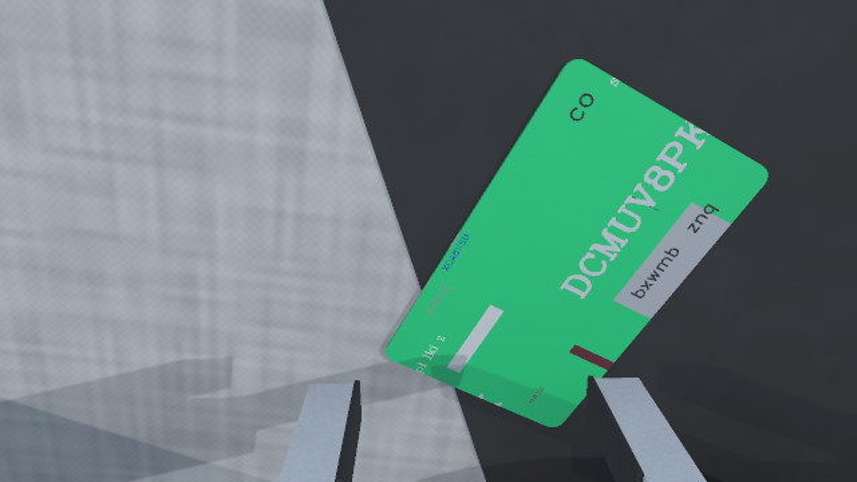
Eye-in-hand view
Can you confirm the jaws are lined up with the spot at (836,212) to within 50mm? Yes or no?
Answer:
No
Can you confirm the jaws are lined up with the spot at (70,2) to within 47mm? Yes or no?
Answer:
No
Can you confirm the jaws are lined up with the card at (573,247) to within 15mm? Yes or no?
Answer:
No
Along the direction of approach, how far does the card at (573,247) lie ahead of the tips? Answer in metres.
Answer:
0.022m
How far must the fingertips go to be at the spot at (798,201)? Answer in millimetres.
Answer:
86mm
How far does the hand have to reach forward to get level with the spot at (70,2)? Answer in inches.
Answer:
0.5in
